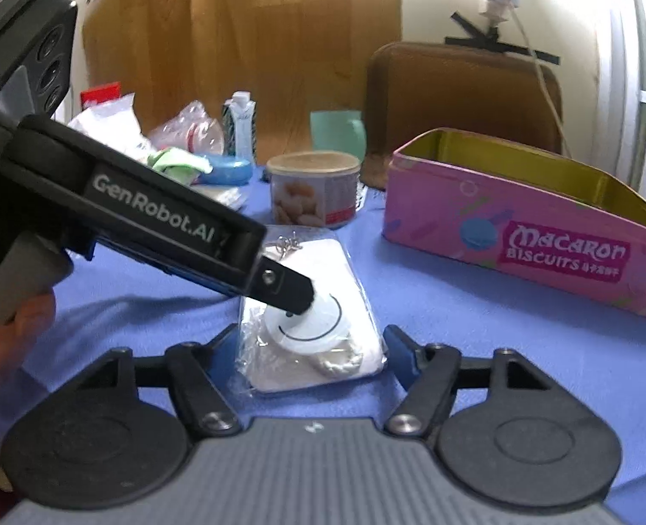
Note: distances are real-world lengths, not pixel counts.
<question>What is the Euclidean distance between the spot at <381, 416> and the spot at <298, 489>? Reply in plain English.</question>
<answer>approx 9.0 centimetres</answer>
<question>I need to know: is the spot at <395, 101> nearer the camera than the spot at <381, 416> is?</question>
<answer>no</answer>
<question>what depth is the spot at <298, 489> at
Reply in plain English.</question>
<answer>Somewhere near 4.0 centimetres.</answer>
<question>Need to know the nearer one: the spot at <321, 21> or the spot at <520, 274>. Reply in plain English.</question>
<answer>Going with the spot at <520, 274>.</answer>
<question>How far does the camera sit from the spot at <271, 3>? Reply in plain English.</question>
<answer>I'd say 41.8 centimetres.</answer>
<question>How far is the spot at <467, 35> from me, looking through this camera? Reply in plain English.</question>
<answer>Maybe 39.0 centimetres.</answer>
